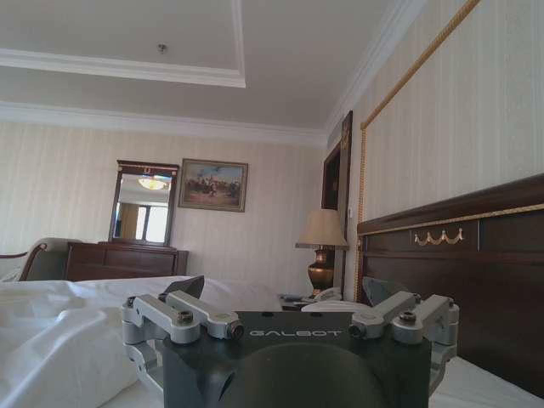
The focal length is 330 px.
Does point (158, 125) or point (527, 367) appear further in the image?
point (158, 125)

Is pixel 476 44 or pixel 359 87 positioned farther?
pixel 359 87

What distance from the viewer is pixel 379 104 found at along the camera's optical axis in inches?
84.21

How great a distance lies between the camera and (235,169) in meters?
3.925

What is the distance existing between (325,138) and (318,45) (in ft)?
5.380

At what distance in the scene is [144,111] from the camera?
12.548ft

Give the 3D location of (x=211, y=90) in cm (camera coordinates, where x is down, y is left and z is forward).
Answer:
(-111.7, 55.6, 321.3)

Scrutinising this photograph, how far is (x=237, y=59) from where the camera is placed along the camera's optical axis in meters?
2.860

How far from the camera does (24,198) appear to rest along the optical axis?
12.398 ft

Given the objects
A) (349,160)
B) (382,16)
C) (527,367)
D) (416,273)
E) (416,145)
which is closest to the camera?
(527,367)

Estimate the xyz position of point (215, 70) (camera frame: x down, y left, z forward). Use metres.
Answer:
(-1.238, 0.488, 3.044)

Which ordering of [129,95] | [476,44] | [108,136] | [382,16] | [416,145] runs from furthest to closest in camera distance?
1. [108,136]
2. [129,95]
3. [382,16]
4. [416,145]
5. [476,44]

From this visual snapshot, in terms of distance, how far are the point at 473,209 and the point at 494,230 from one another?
0.106m

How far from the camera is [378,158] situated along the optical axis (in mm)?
2115

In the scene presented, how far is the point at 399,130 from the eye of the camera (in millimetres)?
1838

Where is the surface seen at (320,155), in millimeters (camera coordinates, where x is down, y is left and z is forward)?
(-611, -612, 3996)

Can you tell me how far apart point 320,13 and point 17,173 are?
3.749 m

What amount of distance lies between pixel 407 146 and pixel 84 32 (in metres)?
2.600

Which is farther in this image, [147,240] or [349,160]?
[147,240]

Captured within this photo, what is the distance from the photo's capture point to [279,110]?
11.627 ft

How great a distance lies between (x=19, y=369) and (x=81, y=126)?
3.960 meters

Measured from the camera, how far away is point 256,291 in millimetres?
1685

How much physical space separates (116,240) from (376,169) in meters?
2.952
